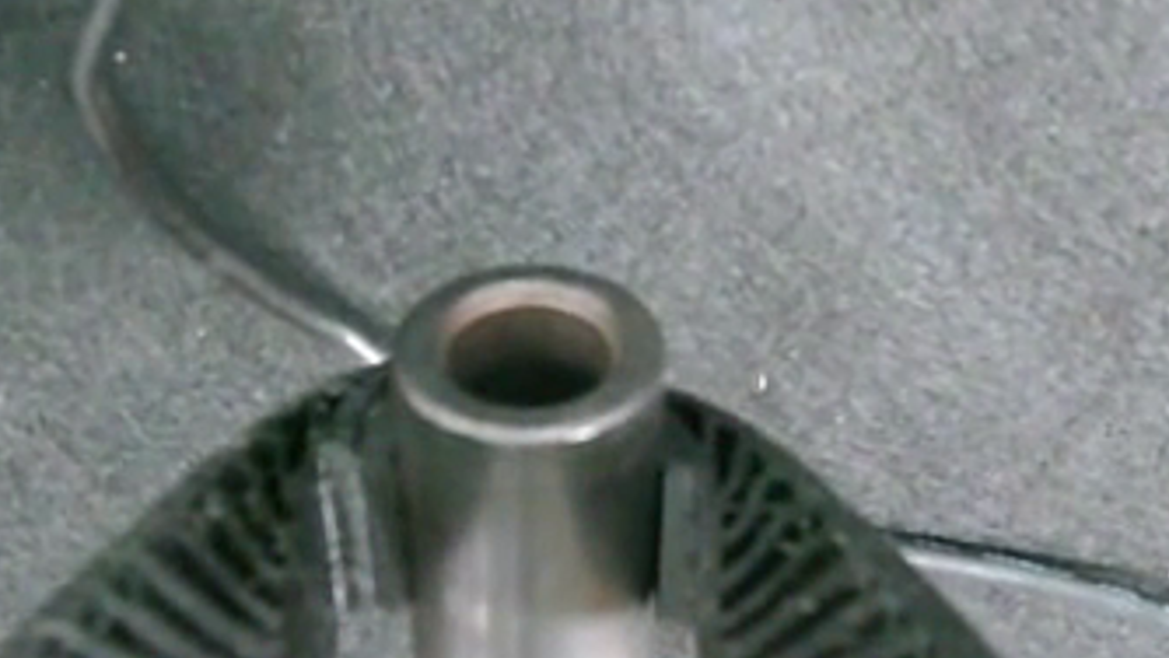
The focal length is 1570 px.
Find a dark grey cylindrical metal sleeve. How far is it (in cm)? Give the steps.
Location: (526, 369)
Endpoints: (400, 521), (659, 521)
Apparent size = 659 − 400 = 259 px
True size ≈ 2.0 cm
Distance = focal length × true size / apparent size = 1570 × 2.0 / 259 = 12.1 cm
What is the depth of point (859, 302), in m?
0.173
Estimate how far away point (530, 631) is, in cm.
12.2
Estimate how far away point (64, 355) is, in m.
0.177
